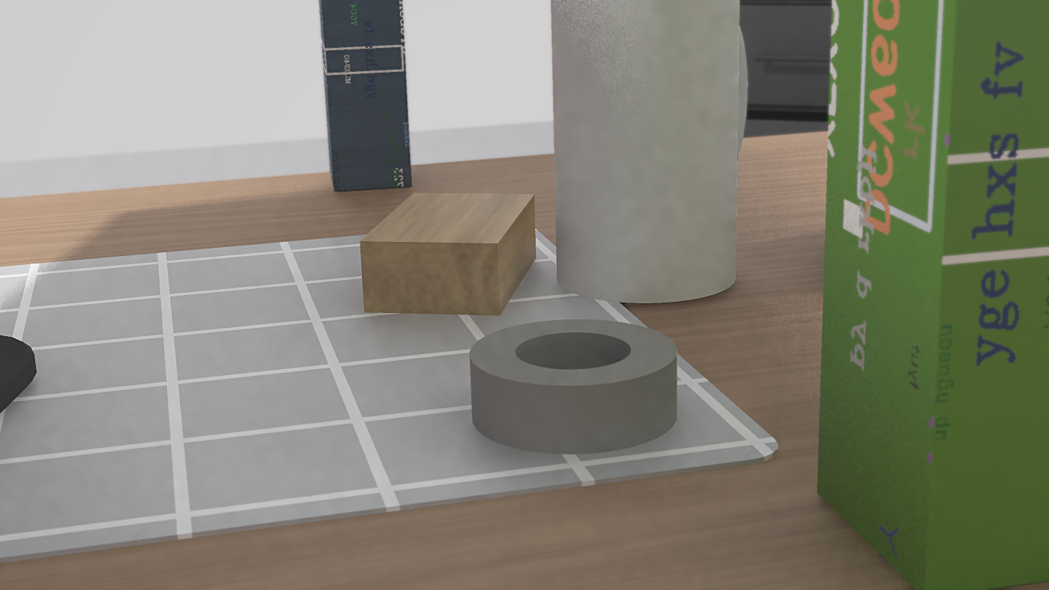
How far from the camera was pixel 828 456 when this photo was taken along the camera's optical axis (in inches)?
13.73

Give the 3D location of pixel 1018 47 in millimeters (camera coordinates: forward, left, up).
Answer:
(277, -93, 47)

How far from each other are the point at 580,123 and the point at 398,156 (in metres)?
0.22

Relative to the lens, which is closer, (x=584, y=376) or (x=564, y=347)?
(x=584, y=376)

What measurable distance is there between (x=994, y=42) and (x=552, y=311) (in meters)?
0.25

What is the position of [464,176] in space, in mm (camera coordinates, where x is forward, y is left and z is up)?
(734, 30, 59)

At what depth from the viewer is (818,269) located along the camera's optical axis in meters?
0.55

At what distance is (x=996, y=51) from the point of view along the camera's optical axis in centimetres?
27.6

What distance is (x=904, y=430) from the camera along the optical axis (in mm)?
308

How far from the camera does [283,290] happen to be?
0.54 meters

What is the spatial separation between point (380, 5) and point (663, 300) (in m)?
0.25

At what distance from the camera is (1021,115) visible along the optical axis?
281mm

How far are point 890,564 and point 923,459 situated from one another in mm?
32

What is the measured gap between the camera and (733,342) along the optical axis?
0.47 meters

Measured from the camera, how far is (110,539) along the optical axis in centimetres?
34.2

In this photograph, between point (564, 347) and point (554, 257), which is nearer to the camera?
point (564, 347)
